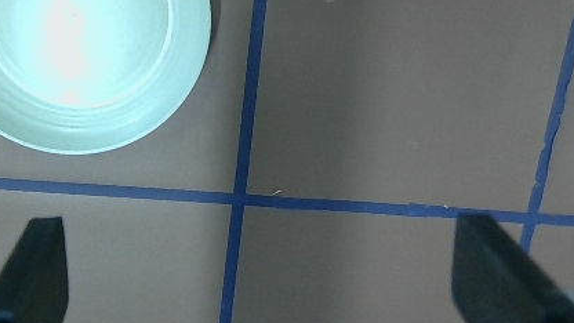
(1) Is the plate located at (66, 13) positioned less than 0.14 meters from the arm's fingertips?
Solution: No
